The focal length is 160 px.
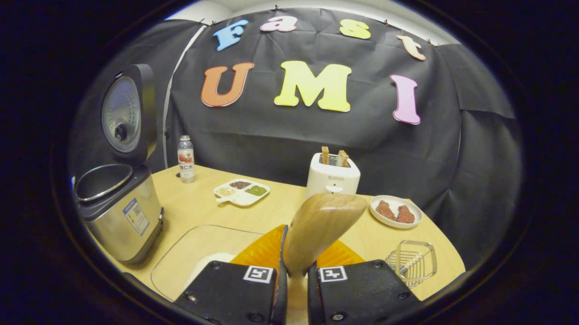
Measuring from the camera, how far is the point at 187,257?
0.181m

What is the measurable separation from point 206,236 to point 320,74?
818 millimetres

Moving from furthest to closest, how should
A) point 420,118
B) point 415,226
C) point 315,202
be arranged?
1. point 420,118
2. point 415,226
3. point 315,202

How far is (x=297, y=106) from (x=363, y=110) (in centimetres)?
30.4

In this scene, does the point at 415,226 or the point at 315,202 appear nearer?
the point at 315,202

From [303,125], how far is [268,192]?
358mm

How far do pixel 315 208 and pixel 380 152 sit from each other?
2.244 ft

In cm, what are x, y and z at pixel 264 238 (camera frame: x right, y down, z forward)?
(-2.1, 7.1, 10.9)

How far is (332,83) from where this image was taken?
60.8 cm

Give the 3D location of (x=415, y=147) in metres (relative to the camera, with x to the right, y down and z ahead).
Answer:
(0.623, -0.091, 0.562)

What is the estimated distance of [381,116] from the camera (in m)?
0.584

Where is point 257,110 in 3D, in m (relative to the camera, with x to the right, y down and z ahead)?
(-0.154, -0.279, 0.669)

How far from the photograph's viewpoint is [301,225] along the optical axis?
66 millimetres

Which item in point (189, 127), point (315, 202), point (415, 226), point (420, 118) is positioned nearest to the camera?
point (315, 202)

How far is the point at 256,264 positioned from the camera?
2.95 inches

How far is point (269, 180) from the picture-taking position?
71.2 centimetres

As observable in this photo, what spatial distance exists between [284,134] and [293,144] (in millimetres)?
68

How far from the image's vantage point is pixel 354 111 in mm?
608

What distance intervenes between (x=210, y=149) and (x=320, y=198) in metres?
0.800

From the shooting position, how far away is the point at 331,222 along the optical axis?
61 millimetres

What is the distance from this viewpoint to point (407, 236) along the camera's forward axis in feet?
0.893

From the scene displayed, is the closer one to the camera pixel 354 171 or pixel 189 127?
pixel 354 171

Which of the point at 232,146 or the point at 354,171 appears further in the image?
the point at 232,146
